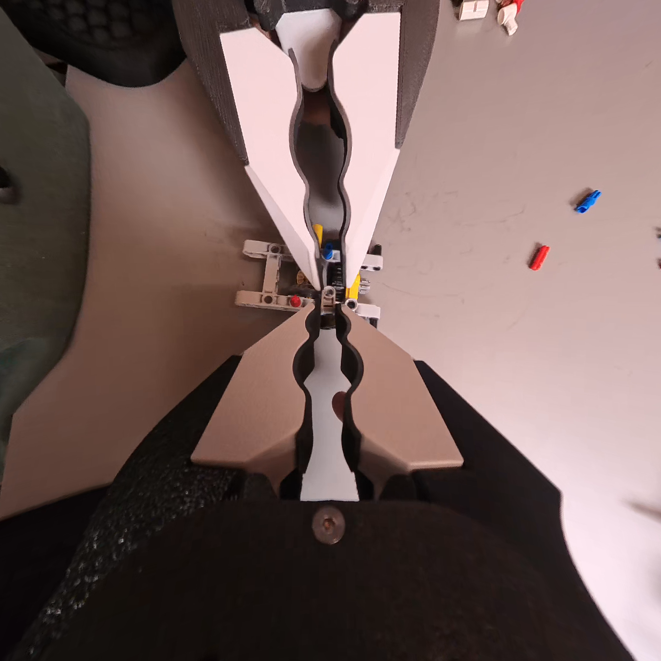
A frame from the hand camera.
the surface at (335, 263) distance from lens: 16.2cm
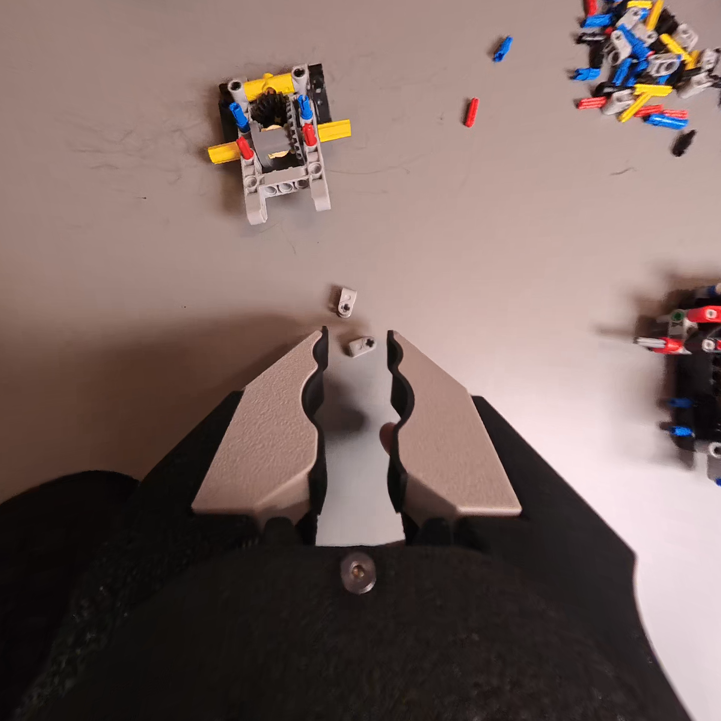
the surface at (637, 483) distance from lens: 17.6cm
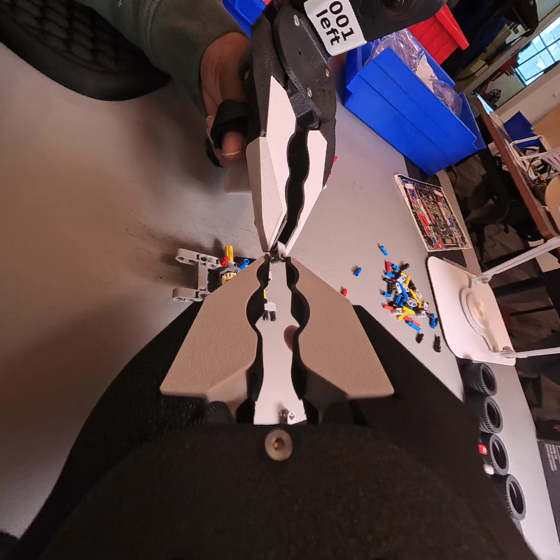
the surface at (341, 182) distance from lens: 35.3cm
